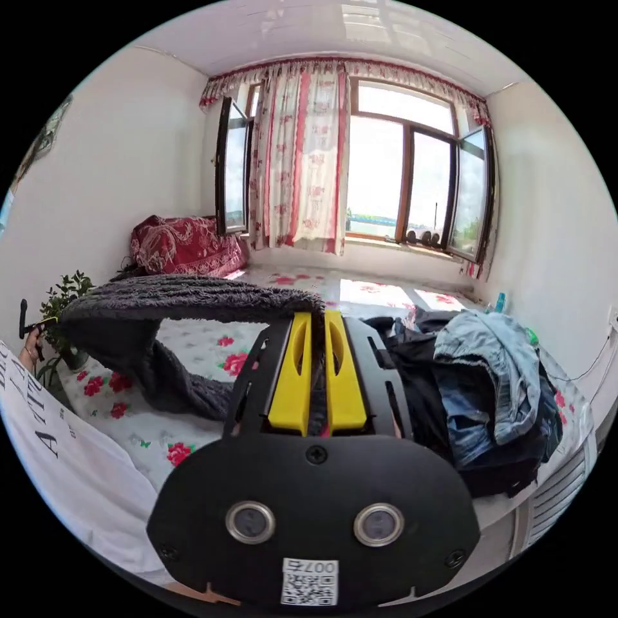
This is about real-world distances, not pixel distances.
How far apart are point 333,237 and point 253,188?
1.071 m

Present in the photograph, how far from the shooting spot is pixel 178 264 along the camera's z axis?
49.50 inches

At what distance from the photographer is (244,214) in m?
1.984

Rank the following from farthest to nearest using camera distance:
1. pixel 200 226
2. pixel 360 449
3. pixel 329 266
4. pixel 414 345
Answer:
pixel 329 266 → pixel 200 226 → pixel 414 345 → pixel 360 449

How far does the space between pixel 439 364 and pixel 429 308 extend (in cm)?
119.9

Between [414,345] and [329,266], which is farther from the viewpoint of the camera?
[329,266]

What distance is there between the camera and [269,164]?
1550 millimetres

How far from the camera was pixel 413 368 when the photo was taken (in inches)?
24.55

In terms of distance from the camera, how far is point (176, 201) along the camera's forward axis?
4.940 ft

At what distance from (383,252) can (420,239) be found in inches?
28.68

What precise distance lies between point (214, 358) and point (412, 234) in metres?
2.585

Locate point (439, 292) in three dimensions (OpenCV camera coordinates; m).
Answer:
(1.604, -0.262, 1.867)

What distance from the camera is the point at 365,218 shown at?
2.033m

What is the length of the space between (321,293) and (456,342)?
3.915 feet

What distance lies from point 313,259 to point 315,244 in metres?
0.186

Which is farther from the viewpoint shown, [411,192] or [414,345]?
[411,192]

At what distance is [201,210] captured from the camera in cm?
192.3

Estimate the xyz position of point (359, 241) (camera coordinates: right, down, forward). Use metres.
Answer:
(0.596, -0.834, 1.936)

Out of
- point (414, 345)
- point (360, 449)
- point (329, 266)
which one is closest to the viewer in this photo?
point (360, 449)

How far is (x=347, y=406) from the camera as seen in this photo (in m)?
0.063

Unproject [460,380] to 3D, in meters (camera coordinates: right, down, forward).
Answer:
(0.456, 0.195, 0.407)

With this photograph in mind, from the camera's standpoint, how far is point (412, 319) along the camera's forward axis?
3.373 ft

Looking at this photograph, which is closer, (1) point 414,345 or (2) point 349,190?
(1) point 414,345
